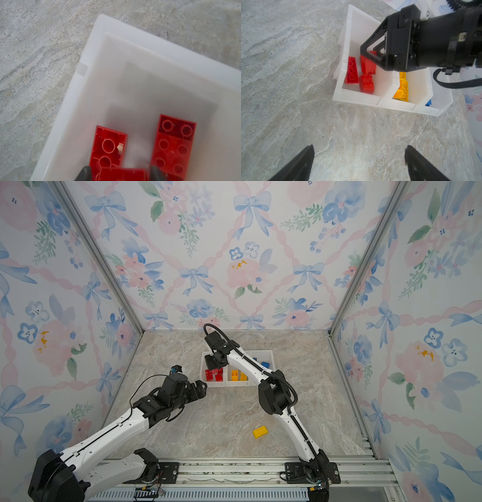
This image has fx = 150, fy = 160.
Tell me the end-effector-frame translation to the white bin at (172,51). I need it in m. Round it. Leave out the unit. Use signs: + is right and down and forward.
(0.03, -0.07, 0.02)

